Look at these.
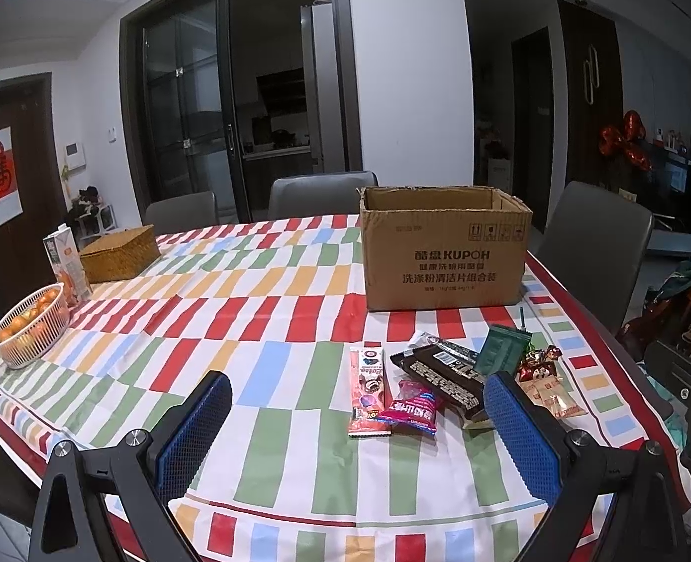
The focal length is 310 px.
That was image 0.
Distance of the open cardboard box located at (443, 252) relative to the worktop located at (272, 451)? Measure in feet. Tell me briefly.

Approximately 1.0 ft.

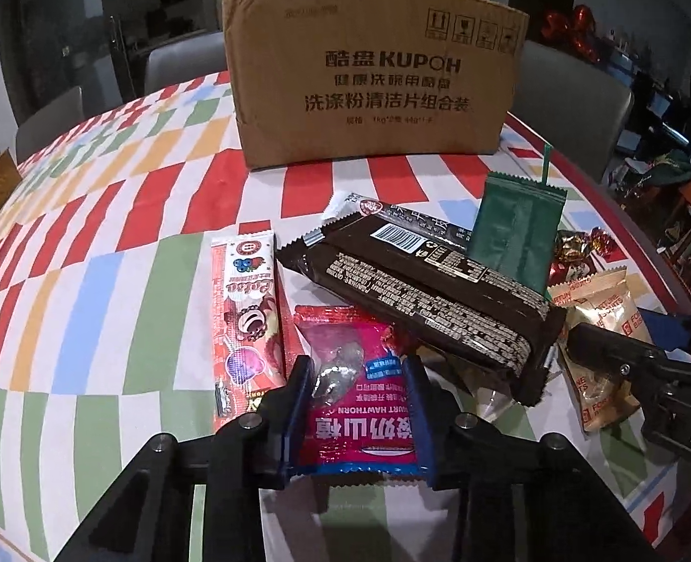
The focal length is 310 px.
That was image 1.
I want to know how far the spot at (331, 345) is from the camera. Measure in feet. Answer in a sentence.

Its depth is about 0.4 ft.

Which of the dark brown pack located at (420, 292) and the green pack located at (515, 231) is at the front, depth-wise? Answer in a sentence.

That's the dark brown pack.

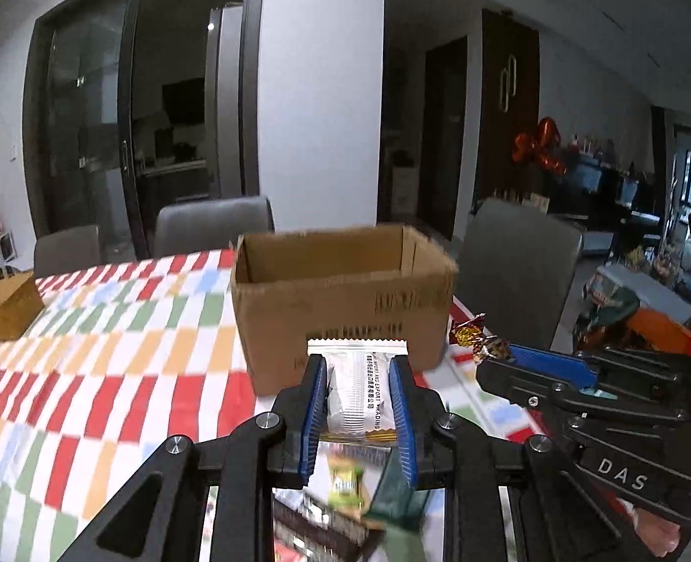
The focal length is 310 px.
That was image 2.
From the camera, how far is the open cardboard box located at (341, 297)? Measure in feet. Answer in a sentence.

That's 1.0 ft.

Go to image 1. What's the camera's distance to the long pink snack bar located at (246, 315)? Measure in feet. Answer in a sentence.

I'd say 0.5 ft.

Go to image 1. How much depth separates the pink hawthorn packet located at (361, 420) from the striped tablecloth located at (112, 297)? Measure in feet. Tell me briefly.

Close to 0.2 ft.

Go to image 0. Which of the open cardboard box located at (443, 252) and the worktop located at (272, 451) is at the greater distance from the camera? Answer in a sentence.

The open cardboard box is deeper.

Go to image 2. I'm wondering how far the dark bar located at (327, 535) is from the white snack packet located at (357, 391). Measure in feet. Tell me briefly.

About 0.6 ft apart.

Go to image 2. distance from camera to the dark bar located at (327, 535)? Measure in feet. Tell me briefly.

0.6 ft from the camera.

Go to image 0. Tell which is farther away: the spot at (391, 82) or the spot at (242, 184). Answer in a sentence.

The spot at (242, 184) lies farther out.

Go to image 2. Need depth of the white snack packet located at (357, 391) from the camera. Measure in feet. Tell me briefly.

0.4 ft.

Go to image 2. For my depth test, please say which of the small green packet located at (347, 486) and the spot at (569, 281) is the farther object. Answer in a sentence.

The spot at (569, 281) is more distant.

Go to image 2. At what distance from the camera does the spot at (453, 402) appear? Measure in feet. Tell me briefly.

1.1 ft or so.

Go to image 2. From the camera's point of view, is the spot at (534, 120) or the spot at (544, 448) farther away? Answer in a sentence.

My answer is the spot at (534, 120).

